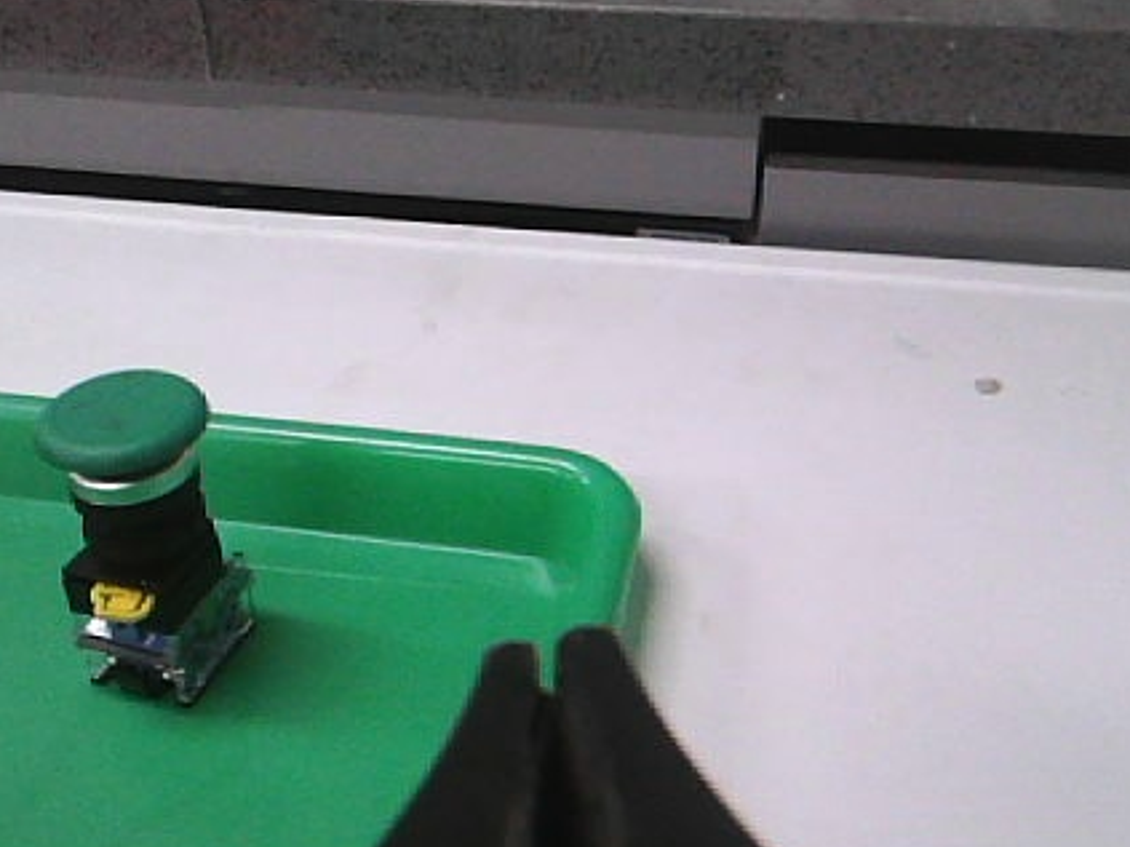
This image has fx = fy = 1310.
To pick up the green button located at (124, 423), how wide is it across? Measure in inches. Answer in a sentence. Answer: Measured across, the green button located at (124, 423) comes to 1.4 inches.
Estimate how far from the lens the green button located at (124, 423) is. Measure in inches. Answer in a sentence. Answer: The distance between the lens and the green button located at (124, 423) is 11.8 inches.
